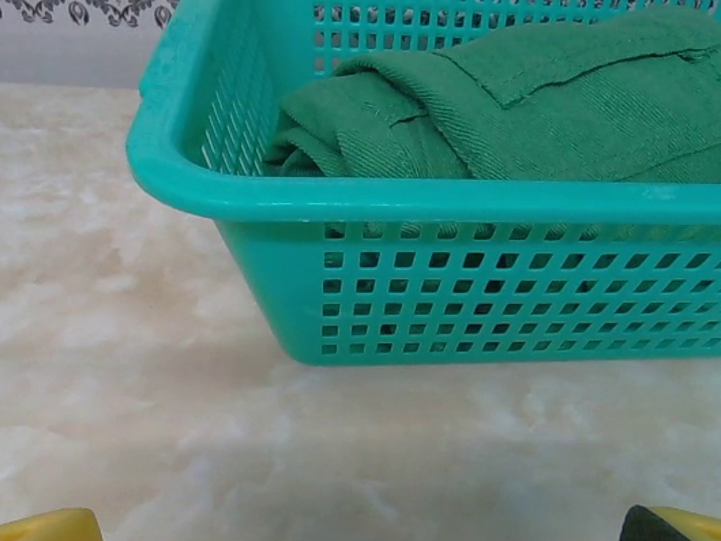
Give the straight-line distance between the green cloth seen at <569, 102> and the tool tip. Reply in plain English.
Answer:
Distance from the fingertips to the green cloth seen at <569, 102>: 0.187 meters.
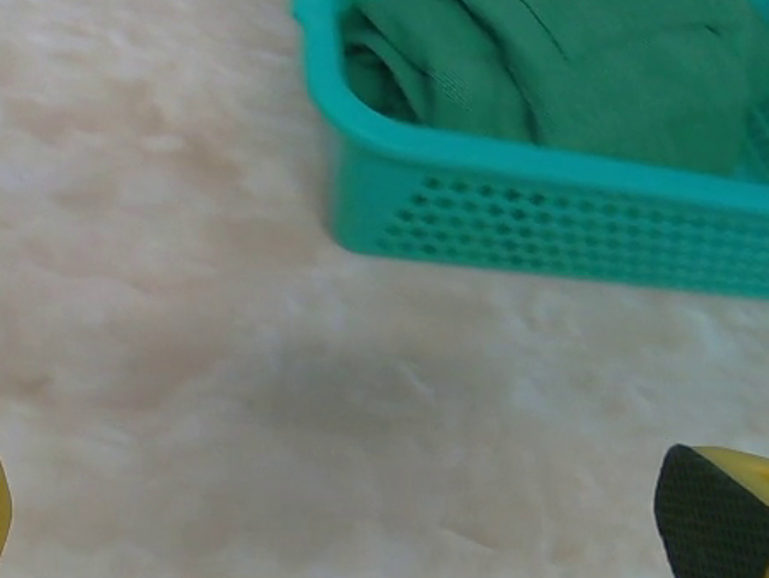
Give the straight-line distance between the long pants seen at <590, 58> and the tool tip. Reply in plain English.
Answer:
Distance from the fingertips to the long pants seen at <590, 58>: 0.253 meters.
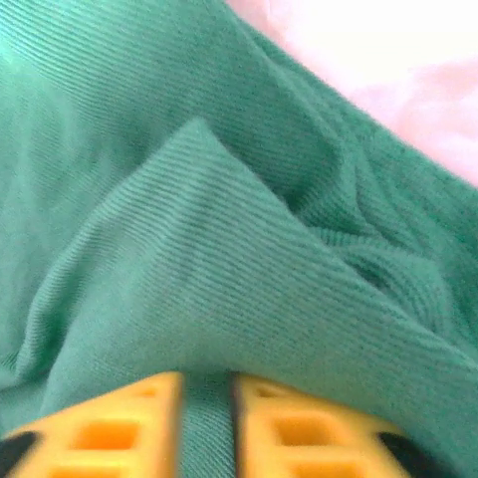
Give the straight-line distance between the green cloth seen at <186, 249> and the tool tip. Reply in plain English.
Answer:
Distance from the fingertips to the green cloth seen at <186, 249>: 0.036 meters.
